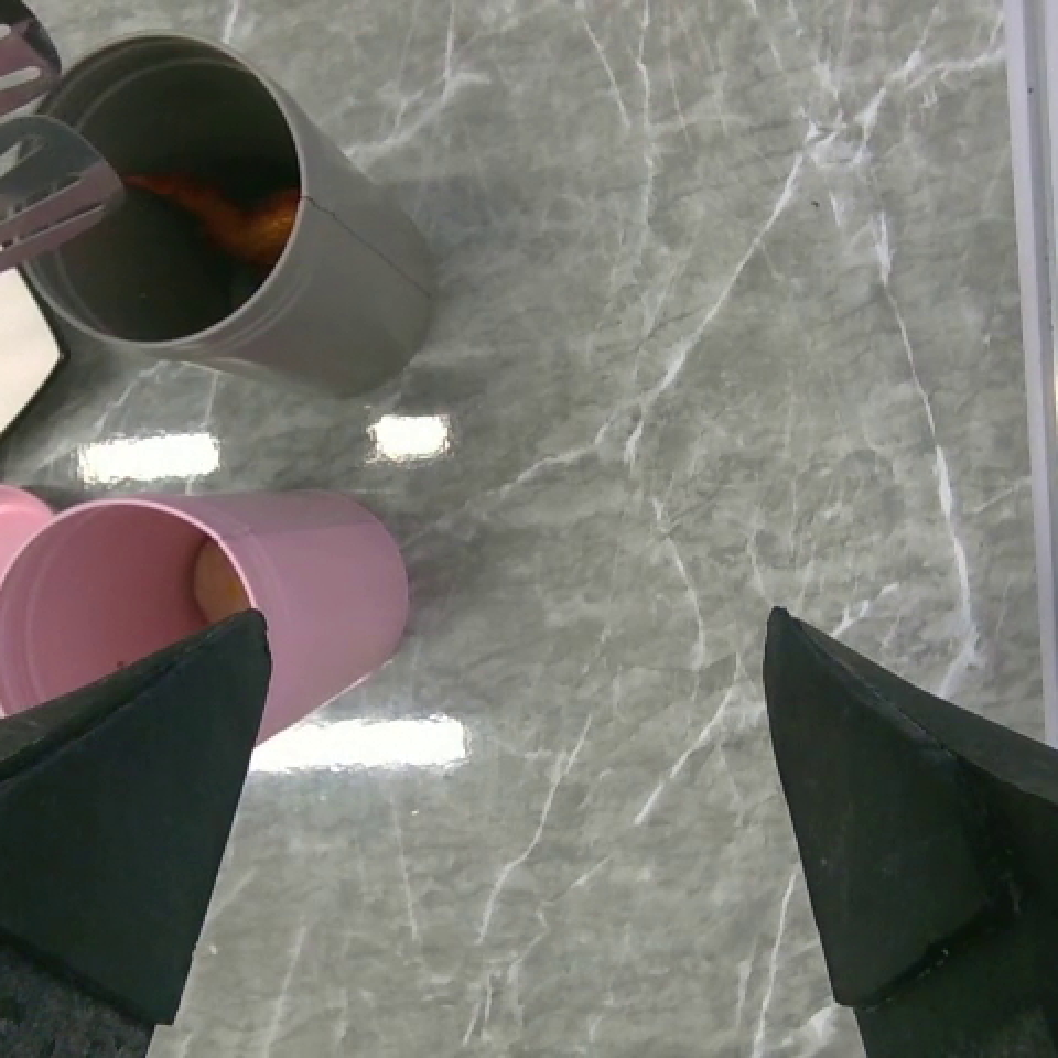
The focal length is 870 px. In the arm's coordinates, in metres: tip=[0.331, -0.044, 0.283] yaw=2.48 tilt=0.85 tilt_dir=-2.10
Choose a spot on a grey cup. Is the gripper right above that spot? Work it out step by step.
Grey cup: at (336, 320)
Going straight down, the gripper lands at: (624, 545)
Gap right in the picture ~ -0.101 m
Gap up in the picture ~ 0.091 m
Picture right, in the arm's axes = (cos(yaw), sin(yaw)) = (cos(2.48), sin(2.48)) = (-0.789, 0.614)
Picture up, in the arm's axes = (-sin(yaw), cos(yaw)) = (-0.614, -0.789)
Move = gap right * picture right + gap up * picture up = -0.101 * (-0.789, 0.614) + 0.091 * (-0.614, -0.789) = (0.024, -0.134) m
Target = tip + move = (0.331, -0.044) + (0.024, -0.134) = (0.355, -0.178) m
Length of the move = sqrt(0.024**2 + (-0.134)**2) = 0.136 m
Lined up (within 0.02 m)? 0.136 >= 0.02, so no
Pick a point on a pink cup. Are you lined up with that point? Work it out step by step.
Pink cup: at (95, 594)
Going straight down, the gripper lands at: (624, 545)
Gap right in the picture ~ -0.201 m
Gap up in the picture ~ -0.014 m
Picture right, in the arm's axes = (cos(yaw), sin(yaw)) = (cos(2.48), sin(2.48)) = (-0.789, 0.614)
Picture up, in the arm's axes = (-sin(yaw), cos(yaw)) = (-0.614, -0.789)
Move = gap right * picture right + gap up * picture up = -0.201 * (-0.789, 0.614) + (-0.014) * (-0.614, -0.789) = (0.167, -0.112) m
Target = tip + move = (0.331, -0.044) + (0.167, -0.112) = (0.498, -0.156) m
Length of the move = sqrt(0.167**2 + (-0.112)**2) = 0.201 m
Lined up (within 0.02 m)? 0.201 >= 0.02, so no
